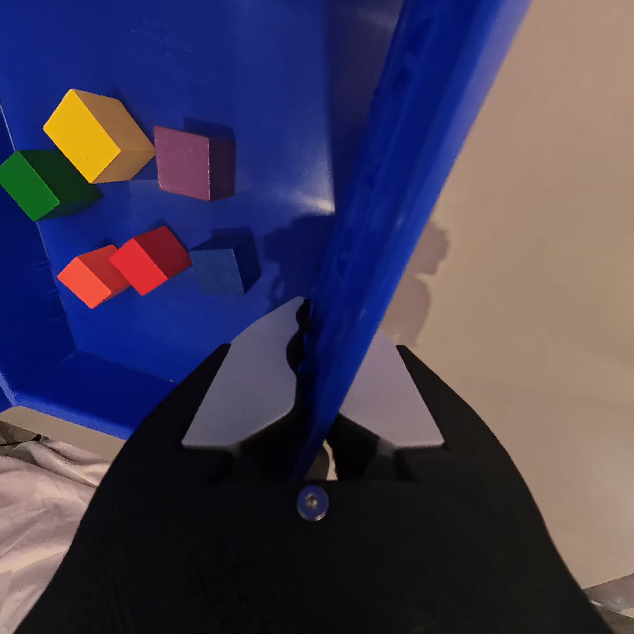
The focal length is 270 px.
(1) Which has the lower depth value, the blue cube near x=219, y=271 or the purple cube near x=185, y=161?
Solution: The nearer one is the purple cube.
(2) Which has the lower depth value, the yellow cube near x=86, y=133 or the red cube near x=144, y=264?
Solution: The nearer one is the yellow cube.
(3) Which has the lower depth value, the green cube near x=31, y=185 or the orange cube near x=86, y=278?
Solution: The nearer one is the green cube.
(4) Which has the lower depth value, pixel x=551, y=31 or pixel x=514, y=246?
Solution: The nearer one is pixel x=551, y=31.
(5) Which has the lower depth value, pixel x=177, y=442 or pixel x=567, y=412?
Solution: The nearer one is pixel x=177, y=442.
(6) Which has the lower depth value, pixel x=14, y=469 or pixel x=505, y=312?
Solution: The nearer one is pixel x=505, y=312.
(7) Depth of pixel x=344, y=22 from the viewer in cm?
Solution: 10.0 cm, roughly.
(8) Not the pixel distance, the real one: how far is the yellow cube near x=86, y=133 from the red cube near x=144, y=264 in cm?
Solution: Just about 5.9 cm.
